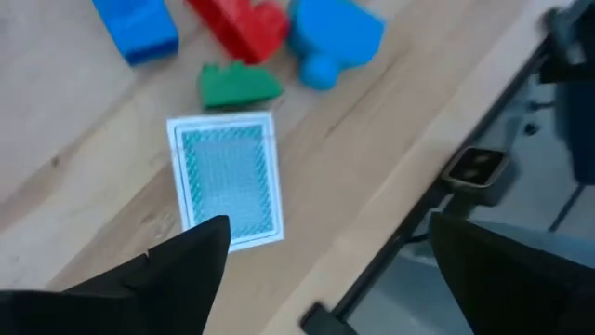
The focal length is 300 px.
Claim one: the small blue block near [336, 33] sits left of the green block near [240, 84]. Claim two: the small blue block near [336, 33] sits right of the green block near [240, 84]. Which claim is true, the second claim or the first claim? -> the second claim
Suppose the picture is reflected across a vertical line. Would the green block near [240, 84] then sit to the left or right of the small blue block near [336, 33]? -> right
